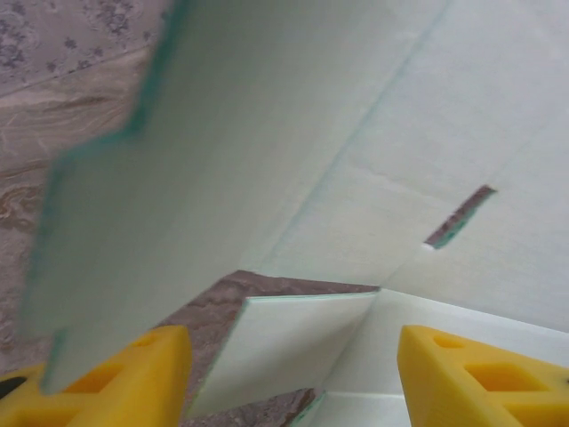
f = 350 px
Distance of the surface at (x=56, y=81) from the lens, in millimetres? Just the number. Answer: 370
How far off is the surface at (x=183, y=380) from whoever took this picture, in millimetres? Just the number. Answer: 90
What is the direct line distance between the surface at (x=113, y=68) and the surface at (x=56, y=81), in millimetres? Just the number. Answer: 60
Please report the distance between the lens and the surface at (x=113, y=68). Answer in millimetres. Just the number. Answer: 393
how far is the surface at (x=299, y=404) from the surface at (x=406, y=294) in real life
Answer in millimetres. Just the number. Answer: 190
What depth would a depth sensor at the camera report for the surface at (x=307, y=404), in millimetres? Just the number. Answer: 251
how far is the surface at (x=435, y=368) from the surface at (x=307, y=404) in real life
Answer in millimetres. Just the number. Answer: 210
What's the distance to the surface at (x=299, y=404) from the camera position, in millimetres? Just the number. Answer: 250
